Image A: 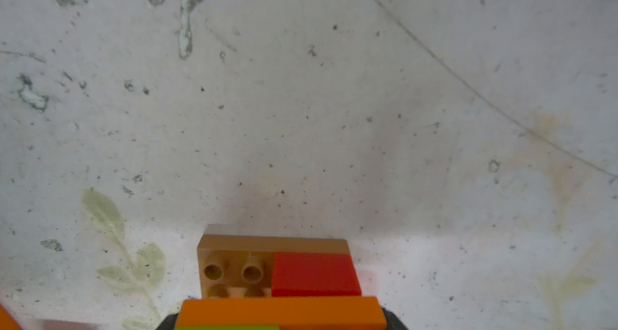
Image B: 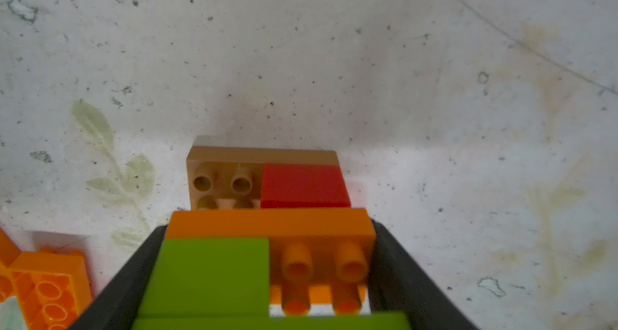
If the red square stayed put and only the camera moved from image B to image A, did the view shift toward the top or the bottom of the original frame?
the top

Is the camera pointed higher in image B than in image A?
no

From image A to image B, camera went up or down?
down

